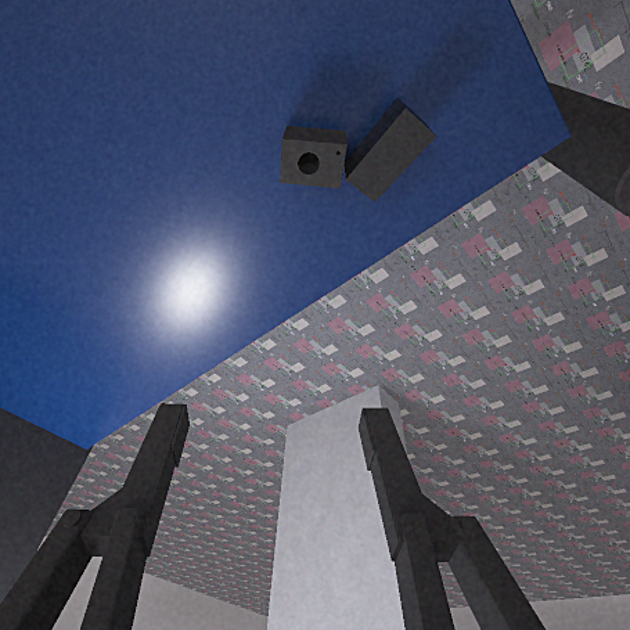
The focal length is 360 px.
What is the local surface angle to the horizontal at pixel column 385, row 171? about 0 degrees
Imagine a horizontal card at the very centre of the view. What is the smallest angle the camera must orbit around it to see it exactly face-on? about 41 degrees
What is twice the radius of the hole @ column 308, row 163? about 2.2 cm
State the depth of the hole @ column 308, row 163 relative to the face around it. about 3.6 cm
